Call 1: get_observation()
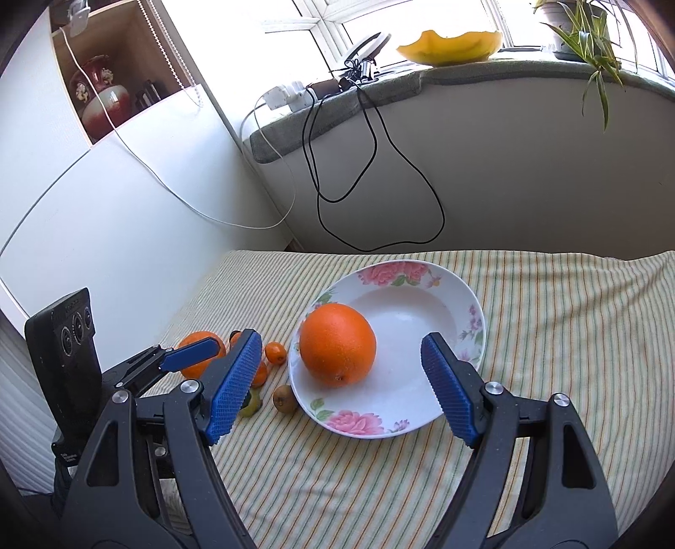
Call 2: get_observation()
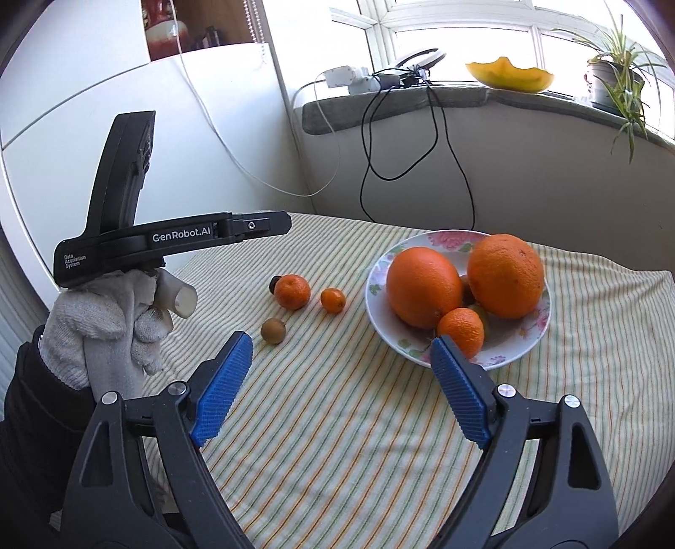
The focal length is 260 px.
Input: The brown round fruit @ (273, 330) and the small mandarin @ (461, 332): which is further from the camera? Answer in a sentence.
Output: Ranking the brown round fruit @ (273, 330) and the small mandarin @ (461, 332) by depth, the farther comes out as the brown round fruit.
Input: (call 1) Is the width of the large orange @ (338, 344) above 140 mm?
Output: no
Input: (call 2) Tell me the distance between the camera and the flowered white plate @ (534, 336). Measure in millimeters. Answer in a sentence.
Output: The z-distance from the camera to the flowered white plate @ (534, 336) is 154 mm.
